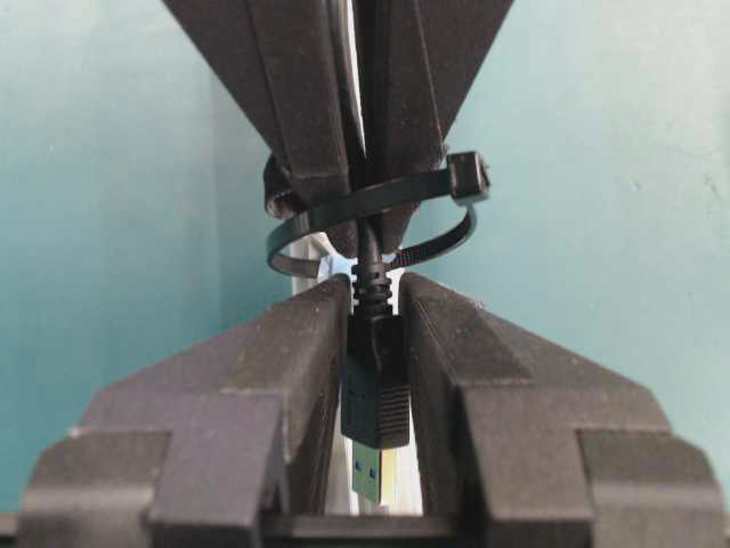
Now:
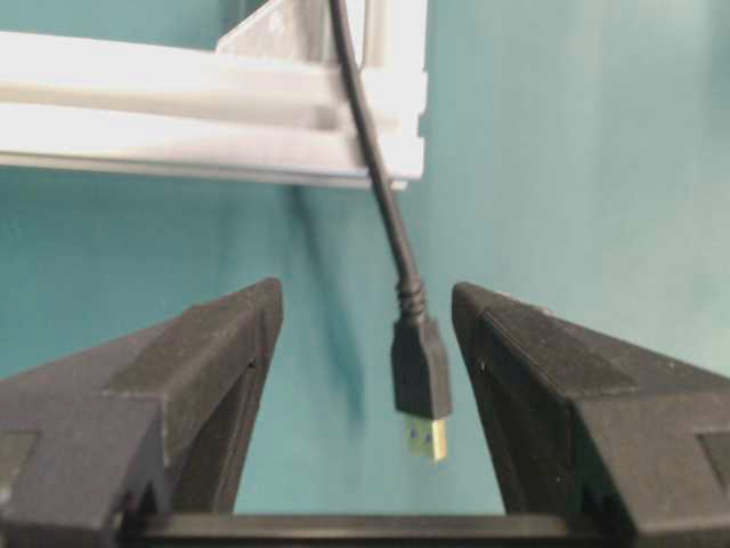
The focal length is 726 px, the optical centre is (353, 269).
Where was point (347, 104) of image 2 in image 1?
out of view
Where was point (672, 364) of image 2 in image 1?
on the gripper
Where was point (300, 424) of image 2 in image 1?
out of view
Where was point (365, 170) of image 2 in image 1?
out of view
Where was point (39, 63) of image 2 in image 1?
out of view
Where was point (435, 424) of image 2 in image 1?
moved
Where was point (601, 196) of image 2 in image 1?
out of view
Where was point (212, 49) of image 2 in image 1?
out of view
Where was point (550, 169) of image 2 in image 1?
out of view
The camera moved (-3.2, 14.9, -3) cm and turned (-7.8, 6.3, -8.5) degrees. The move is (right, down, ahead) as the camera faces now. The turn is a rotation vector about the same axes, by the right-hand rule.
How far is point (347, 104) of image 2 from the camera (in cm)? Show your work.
Match in image 1: out of view, so can't triangulate
Depth by eye ≈ 20.9 cm
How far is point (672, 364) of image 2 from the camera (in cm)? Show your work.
Match in image 1: it moves with the camera, so can't triangulate
Depth by eye ≈ 9.2 cm
